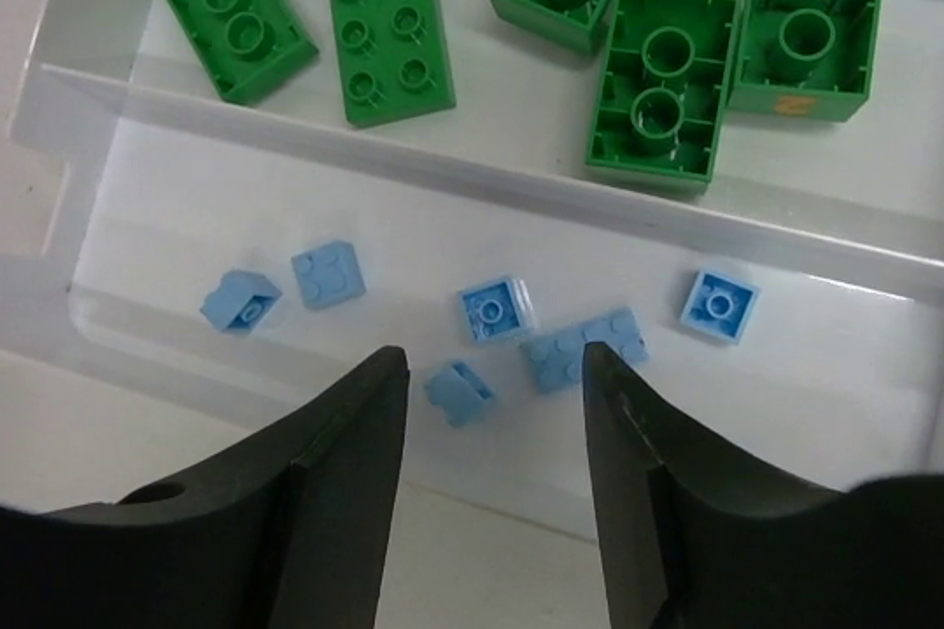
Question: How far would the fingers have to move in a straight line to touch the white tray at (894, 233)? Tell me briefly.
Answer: Looks like 4.4 inches.

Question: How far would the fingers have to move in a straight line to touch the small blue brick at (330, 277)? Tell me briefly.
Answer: Looks like 2.7 inches.

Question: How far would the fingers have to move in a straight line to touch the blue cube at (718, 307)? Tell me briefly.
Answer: Looks like 2.6 inches.

